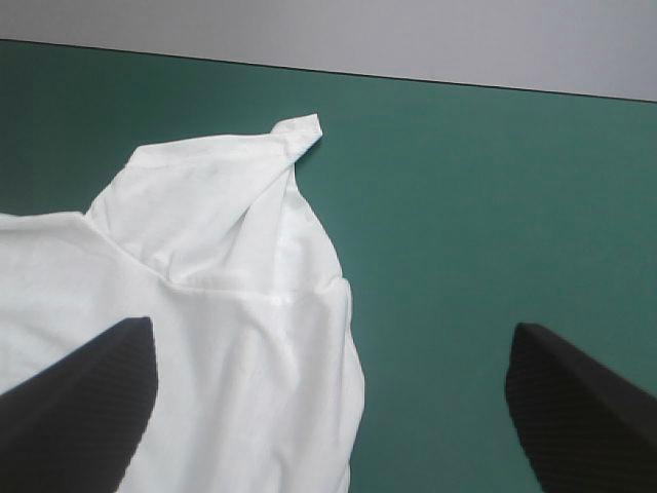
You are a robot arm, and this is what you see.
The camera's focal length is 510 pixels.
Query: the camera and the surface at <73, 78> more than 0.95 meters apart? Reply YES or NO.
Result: NO.
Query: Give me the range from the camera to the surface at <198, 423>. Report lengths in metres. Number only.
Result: 0.347
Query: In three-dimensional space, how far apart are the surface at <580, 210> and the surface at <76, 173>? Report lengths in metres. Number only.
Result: 0.395
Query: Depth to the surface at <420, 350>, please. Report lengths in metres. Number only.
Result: 0.371
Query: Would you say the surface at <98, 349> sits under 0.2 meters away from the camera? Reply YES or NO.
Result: YES.
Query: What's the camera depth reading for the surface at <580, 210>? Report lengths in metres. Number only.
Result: 0.394
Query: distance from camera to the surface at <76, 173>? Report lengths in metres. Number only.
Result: 0.405
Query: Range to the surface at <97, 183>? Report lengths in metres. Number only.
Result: 0.403
